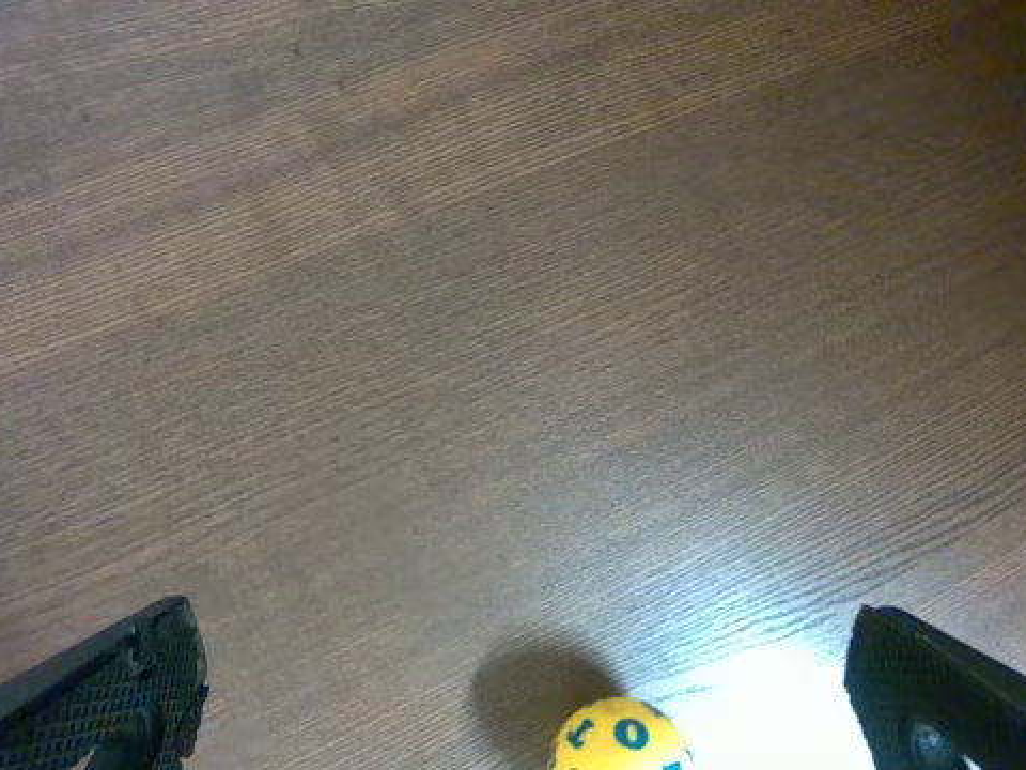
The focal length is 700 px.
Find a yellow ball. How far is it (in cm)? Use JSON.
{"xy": [618, 736], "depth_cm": 29.9}
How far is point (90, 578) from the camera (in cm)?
29.2
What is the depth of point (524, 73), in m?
0.35
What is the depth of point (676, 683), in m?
0.34
